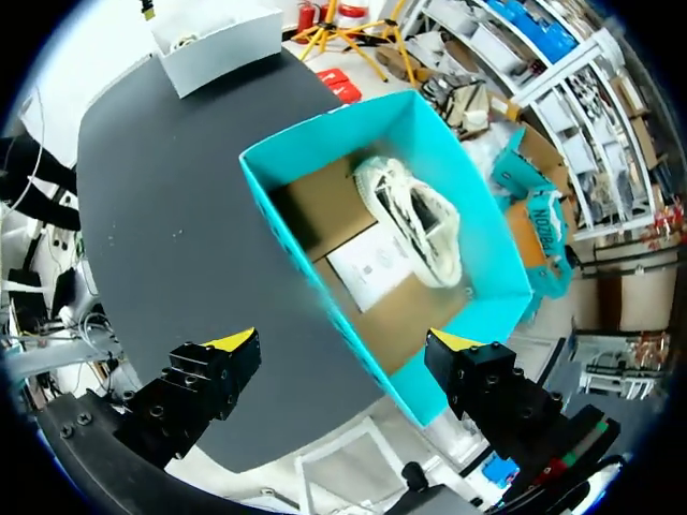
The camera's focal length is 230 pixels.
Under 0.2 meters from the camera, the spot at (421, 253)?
no
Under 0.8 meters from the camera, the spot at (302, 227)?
yes
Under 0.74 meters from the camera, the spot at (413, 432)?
no
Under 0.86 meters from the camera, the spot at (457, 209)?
yes
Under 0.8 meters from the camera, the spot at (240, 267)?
yes
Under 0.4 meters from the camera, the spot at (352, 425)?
no
